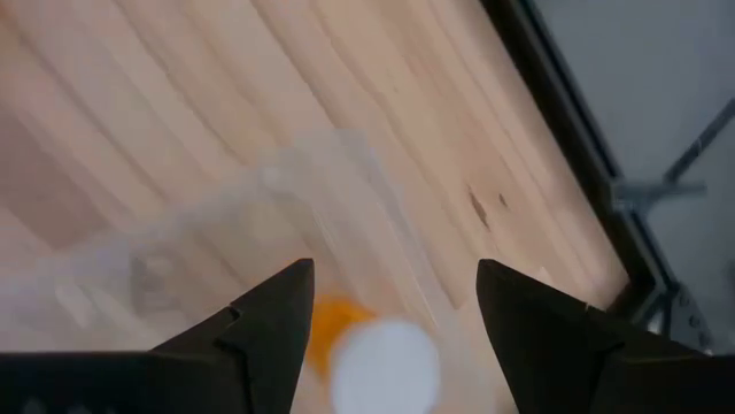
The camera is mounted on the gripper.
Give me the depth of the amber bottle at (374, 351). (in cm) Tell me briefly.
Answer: The camera is separated from the amber bottle at (374, 351) by 14.4 centimeters.
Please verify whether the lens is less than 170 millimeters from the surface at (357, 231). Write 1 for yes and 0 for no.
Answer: 0
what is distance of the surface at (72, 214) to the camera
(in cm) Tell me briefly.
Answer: The surface at (72, 214) appears at a camera distance of 16.6 centimeters.
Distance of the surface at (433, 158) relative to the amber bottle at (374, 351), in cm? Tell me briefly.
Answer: Going straight from the amber bottle at (374, 351) to the surface at (433, 158) covers 13.5 centimeters.
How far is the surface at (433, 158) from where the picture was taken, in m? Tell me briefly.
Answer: The surface at (433, 158) sits 0.239 meters from the camera.
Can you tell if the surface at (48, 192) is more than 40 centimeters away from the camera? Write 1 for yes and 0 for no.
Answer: 0
